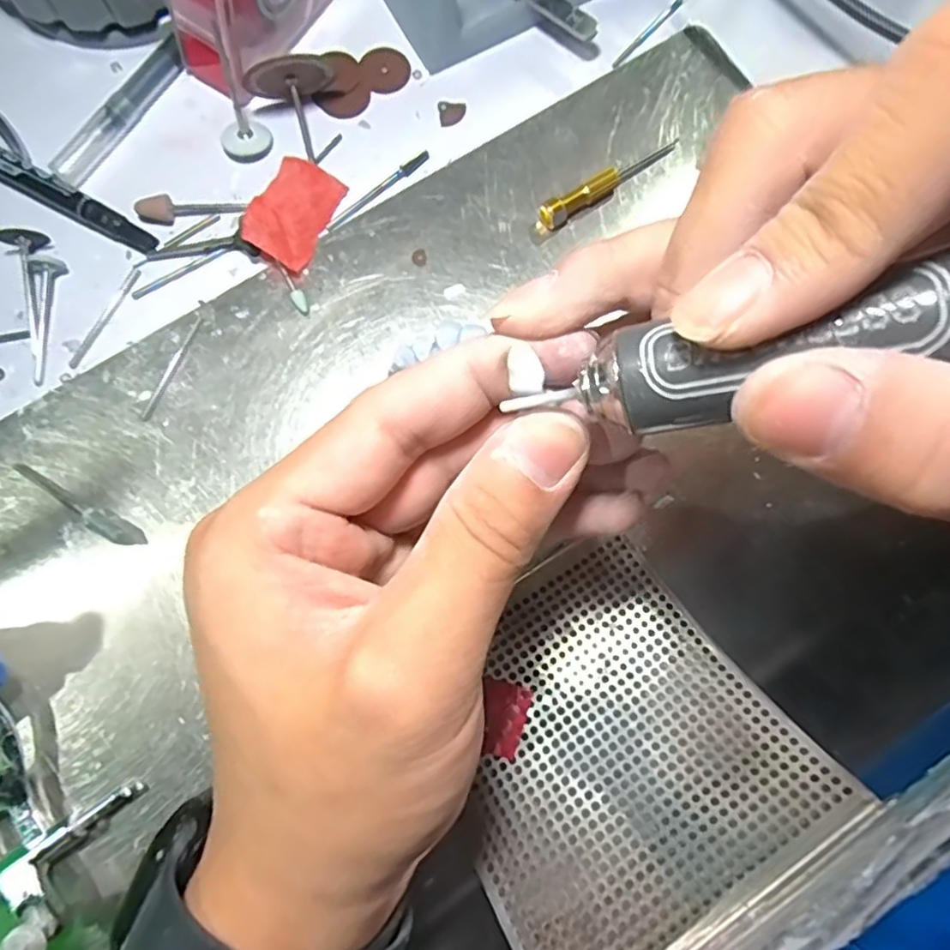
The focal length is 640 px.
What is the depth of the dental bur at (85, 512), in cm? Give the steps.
Edges: (13, 468), (147, 544)
True size across the view: about 5.4 cm
Size in the image = sqrt((147 - 13)^2 + (544 - 468)^2) = 154 px
Depth = focal length * true size / size in the image = 640 * 5.4 / 154 = 22.4 cm
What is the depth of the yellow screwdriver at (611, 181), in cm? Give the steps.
Edges: (536, 223), (677, 143)
True size across the view: about 6.3 cm
Size in the image = sqrt((677 - 536)^2 + (223 - 143)^2) = 162 px
Depth = focal length * true size / size in the image = 640 * 6.3 / 162 = 24.9 cm
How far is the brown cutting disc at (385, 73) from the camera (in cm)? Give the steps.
Edges: (360, 70), (411, 70)
True size across the view: about 2.1 cm
Size in the image = 411 - 360 = 51 px
Depth = focal length * true size / size in the image = 640 * 2.1 / 51 = 26.4 cm
